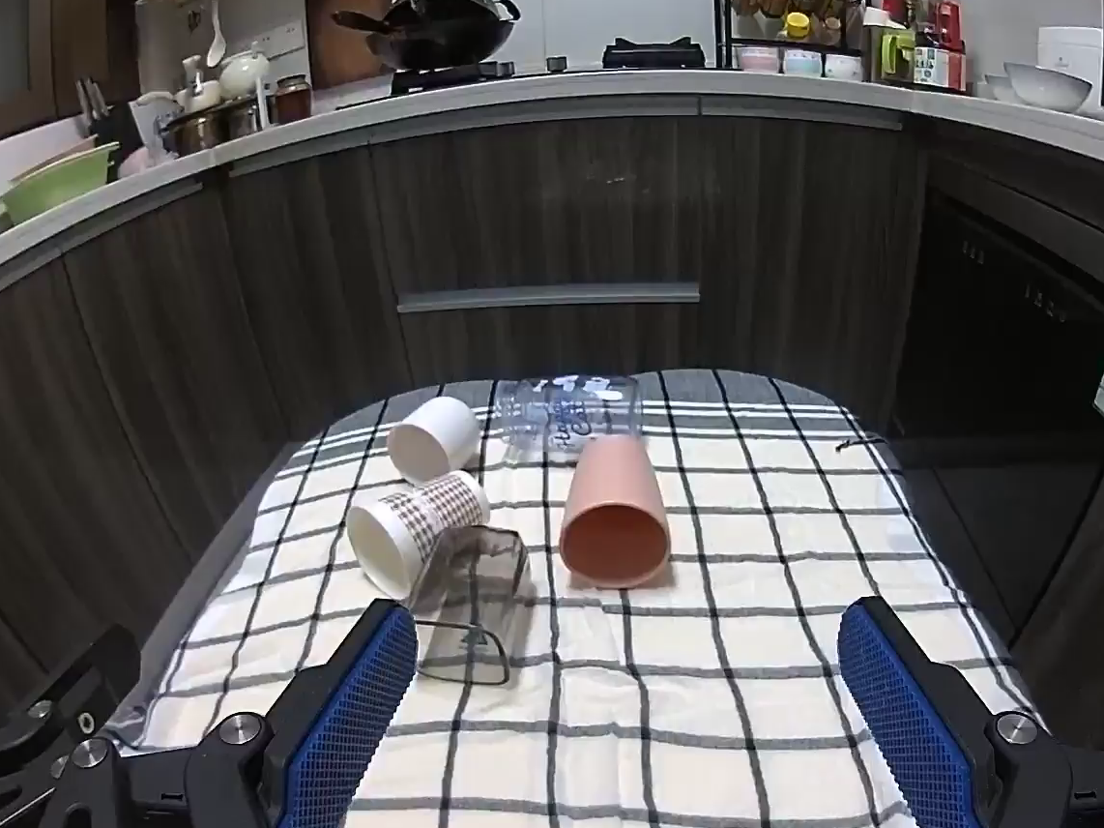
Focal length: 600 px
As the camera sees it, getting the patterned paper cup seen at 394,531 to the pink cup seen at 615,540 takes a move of 5.7 in right, 0.4 in down and 2.1 in forward.
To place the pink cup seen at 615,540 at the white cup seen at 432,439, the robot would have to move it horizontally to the left in the image.
